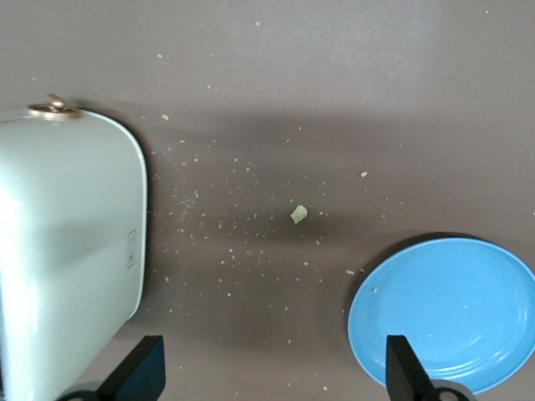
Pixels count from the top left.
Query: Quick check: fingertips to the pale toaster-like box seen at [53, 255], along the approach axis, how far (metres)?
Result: 0.083 m
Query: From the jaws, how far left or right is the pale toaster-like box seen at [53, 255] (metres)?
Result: 0.152 m left
